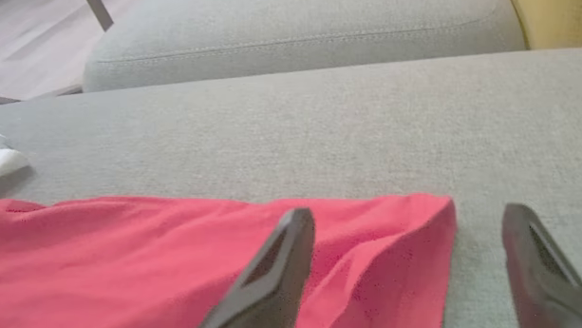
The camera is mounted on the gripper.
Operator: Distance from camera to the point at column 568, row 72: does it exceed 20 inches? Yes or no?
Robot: no
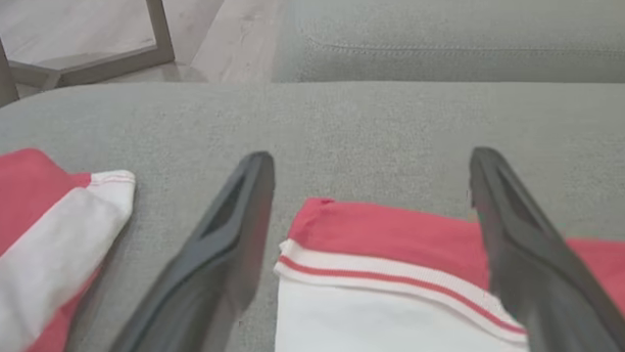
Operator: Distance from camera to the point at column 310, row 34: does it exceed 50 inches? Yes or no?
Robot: no
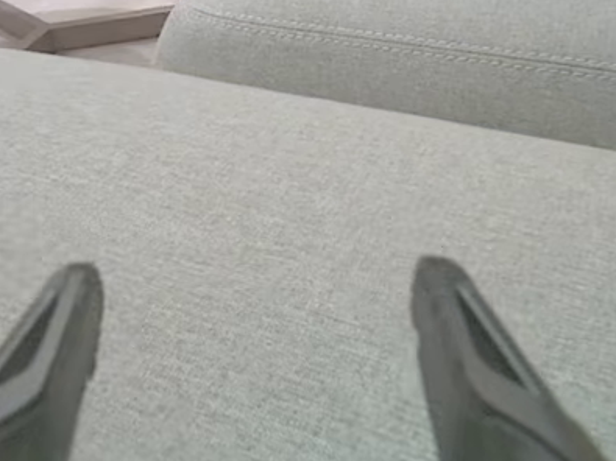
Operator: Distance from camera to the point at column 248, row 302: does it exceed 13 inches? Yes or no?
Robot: no
